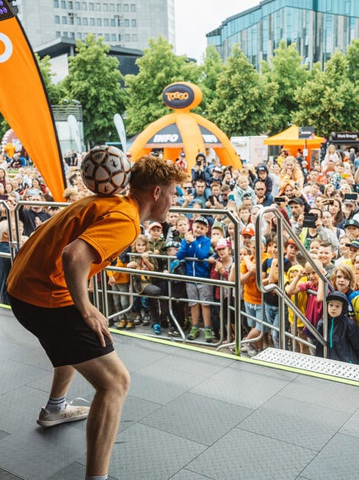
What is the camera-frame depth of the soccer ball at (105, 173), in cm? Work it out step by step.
Edge pixels: (80, 169), (131, 169)
True span across the view ≈ 25.4 cm
Apparent span = 131 - 80 = 51 px
Focal length ≈ 550 px
Depth = focal length · true span / apparent span = 550 · 25.4 / 51 = 273.9 cm
